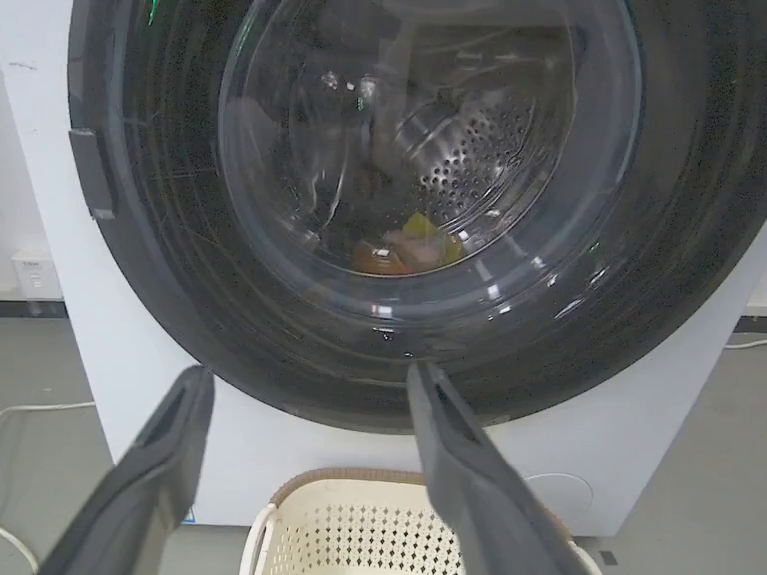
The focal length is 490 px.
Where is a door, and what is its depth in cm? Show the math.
Pixel: (160, 249)
Edges: (92, 217), (766, 217)
Size in pixels = 766 - 92 = 674 px
Physical size: about 47.9 cm
Distance = focal length * physical size / size in pixels = 490 * 47.9 / 674 = 34.8 cm
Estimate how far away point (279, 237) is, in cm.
42.3
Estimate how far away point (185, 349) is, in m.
0.427
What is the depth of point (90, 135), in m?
0.327
